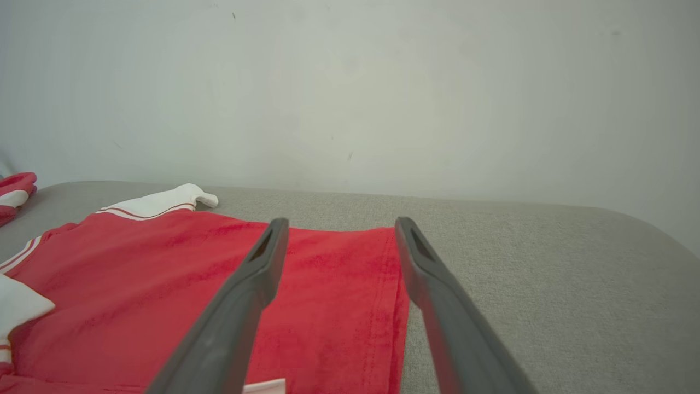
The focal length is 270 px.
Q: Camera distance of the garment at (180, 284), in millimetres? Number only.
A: 237
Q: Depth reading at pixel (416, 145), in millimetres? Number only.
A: 483
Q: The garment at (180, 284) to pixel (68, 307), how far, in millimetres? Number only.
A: 96
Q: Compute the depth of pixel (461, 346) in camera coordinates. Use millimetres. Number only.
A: 58
